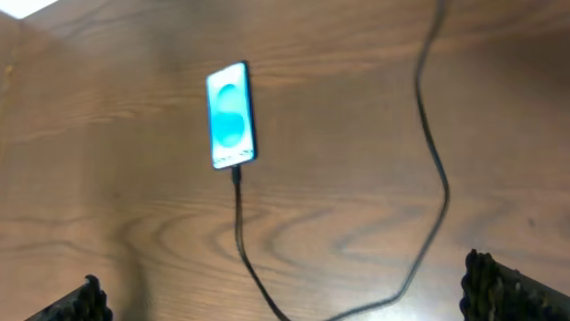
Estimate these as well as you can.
[request] Which would the camera see as farther away: the spot at pixel (95,79) or the spot at pixel (125,254)?
[reply] the spot at pixel (95,79)
[request] Quick sanity check: the spot at pixel (224,216) more than 84 centimeters out from the camera?
[reply] no
[request] Quick check: how far is the spot at pixel (301,228) from the spot at pixel (95,79)?
[reply] ~55 centimeters
[request] Which one is closer up, the spot at pixel (494,115) or the spot at pixel (301,228)?
[reply] the spot at pixel (494,115)
[request] Tell me how far into the scene the spot at pixel (523,22) sits, measured from the camera.
[reply] ~39 centimeters
[request] From where this photo was taken, how far away is the spot at pixel (446,250)?
[reply] ~38 centimeters
